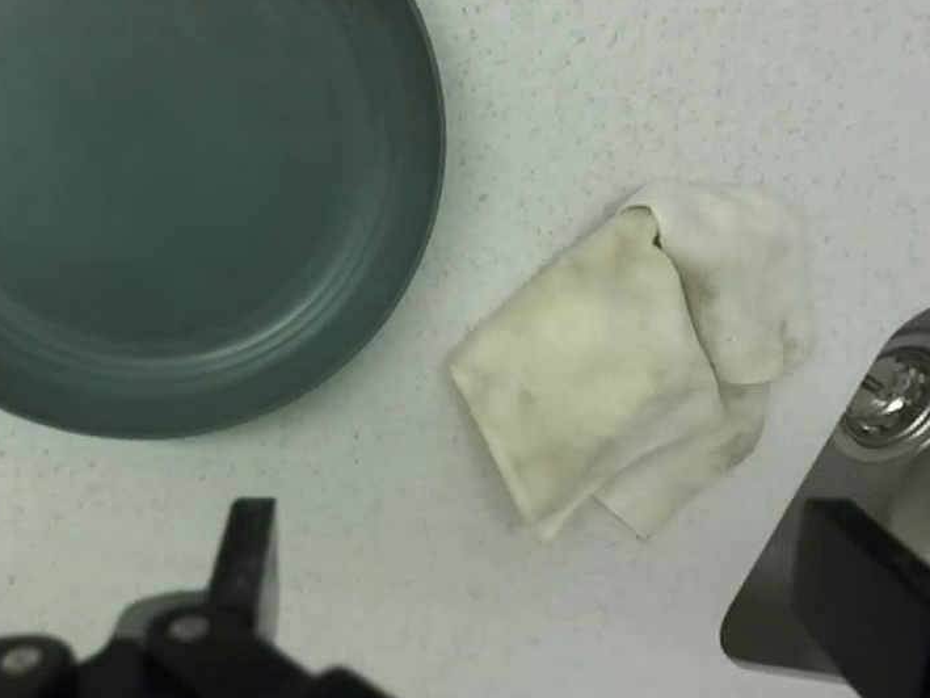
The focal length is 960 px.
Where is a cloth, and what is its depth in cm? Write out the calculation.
Position in the image: (619, 366)
Endpoints: (505, 481), (799, 231)
Apparent span = sqrt((799 - 505)**2 + (481 - 231)**2) = 386 px
Real span ~ 18.8 cm
Depth = focal length * real span / apparent span = 960 * 18.8 / 386 = 46.8 cm
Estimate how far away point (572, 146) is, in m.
0.45
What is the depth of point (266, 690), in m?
0.10
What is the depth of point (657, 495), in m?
0.55
